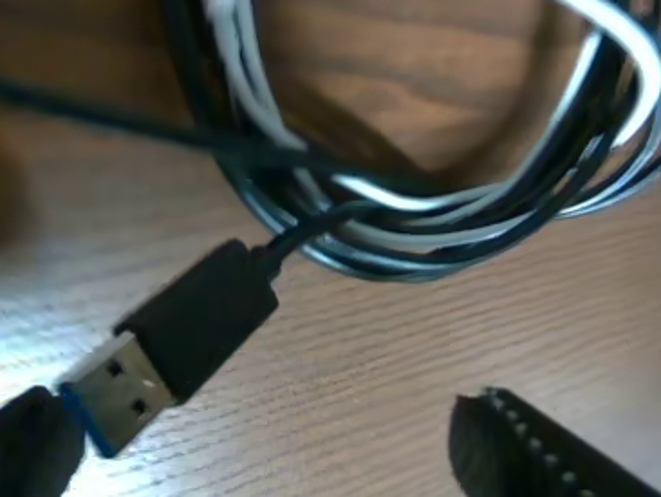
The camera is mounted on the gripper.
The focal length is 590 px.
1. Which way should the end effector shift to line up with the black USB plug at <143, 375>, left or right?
left
